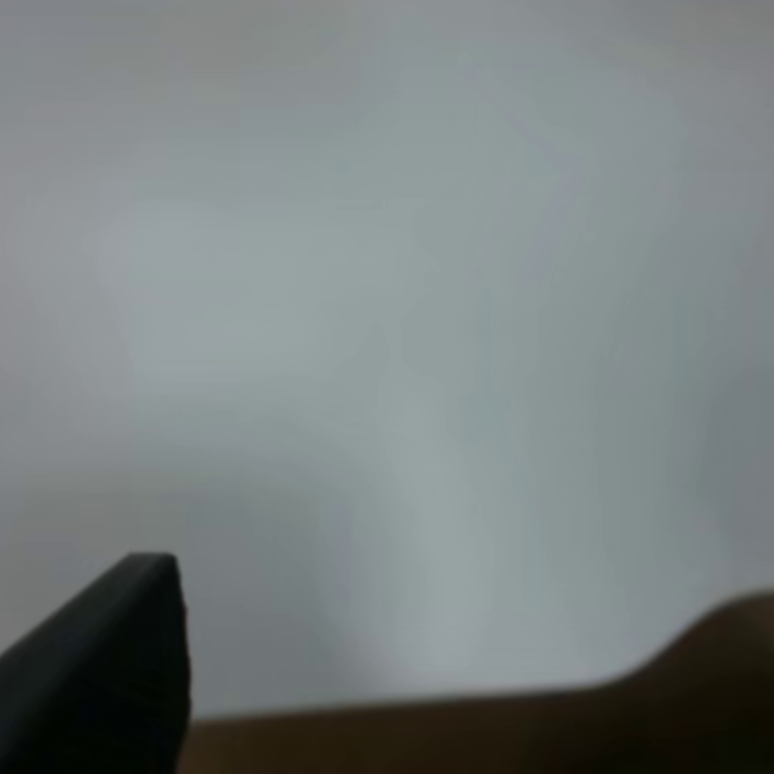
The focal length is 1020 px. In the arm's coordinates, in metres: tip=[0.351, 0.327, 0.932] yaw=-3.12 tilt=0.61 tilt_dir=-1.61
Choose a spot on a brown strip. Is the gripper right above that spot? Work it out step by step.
Brown strip: at (593, 725)
Where the gripper would land: (447, 601)
Gap right in the picture ≈ 0.046 m
Gap up in the picture ≈ -0.038 m
Picture right, in the arm's axes = (cos(yaw), sin(yaw)) = (cos(-3.12), sin(-3.12)) = (-1.000, -0.022)
Picture up, in the arm's axes = (-sin(yaw), cos(yaw)) = (0.022, -1.000)
Move = gap right · picture right + gap up · picture up = 0.046 · (-1.000, -0.022) + (-0.038) · (0.022, -1.000) = (-0.047, 0.037) m
Target = tip + move = (0.351, 0.327) + (-0.047, 0.037) = (0.304, 0.364) m
Length of the move = √((-0.047)² + 0.037²) = 0.060 m
Lined up (within 0.02 m)? 0.060 ≥ 0.02, so no
